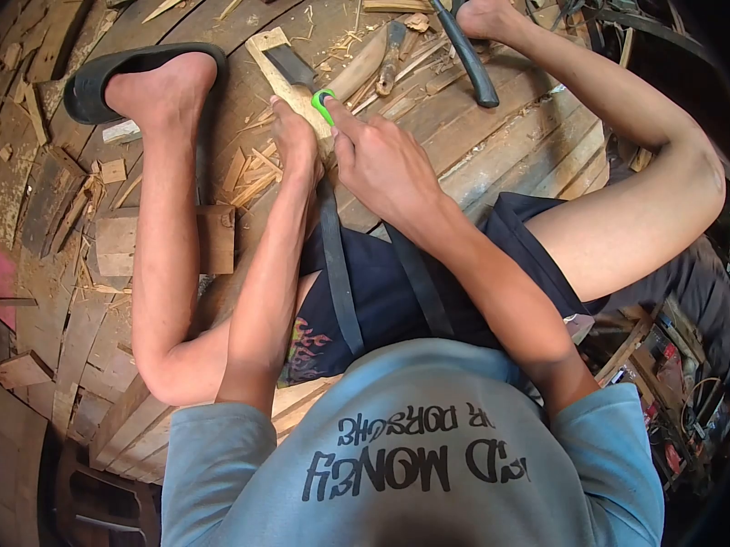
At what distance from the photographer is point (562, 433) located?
16.8 centimetres

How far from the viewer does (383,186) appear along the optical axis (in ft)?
0.743

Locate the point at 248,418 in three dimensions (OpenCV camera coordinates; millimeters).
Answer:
(-107, 137, 223)

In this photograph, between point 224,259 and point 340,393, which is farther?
point 224,259

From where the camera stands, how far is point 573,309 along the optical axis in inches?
11.03

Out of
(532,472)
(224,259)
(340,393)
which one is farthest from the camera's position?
(224,259)

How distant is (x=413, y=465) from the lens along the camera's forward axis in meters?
0.146

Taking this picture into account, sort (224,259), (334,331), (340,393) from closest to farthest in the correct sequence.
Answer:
(340,393), (334,331), (224,259)

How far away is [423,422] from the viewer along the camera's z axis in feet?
0.569

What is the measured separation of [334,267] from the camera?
0.346 metres

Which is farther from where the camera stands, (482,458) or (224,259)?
(224,259)

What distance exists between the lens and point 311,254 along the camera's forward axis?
384 millimetres

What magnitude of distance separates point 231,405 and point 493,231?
0.362 m

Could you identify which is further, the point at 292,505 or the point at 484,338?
the point at 484,338

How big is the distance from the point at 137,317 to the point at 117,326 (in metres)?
0.282

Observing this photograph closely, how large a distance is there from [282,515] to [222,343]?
260mm

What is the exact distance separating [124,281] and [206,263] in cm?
20.6

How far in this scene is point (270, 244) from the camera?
11.77 inches

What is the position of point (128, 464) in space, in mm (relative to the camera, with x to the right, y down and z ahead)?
(-886, 743, 585)

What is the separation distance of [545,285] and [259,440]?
35.7 centimetres

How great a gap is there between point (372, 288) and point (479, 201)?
270 millimetres

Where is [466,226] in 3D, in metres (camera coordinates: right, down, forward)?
(0.089, -0.041, 0.231)

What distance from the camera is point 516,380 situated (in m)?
0.306
